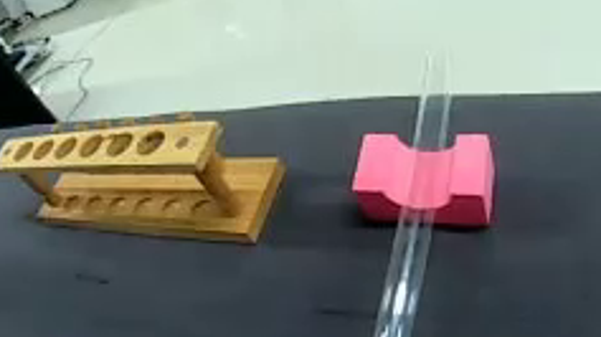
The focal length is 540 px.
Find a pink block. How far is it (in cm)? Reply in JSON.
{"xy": [455, 176], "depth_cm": 29.5}
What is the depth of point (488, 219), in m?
0.302
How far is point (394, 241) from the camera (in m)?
0.327
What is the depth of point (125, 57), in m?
2.505
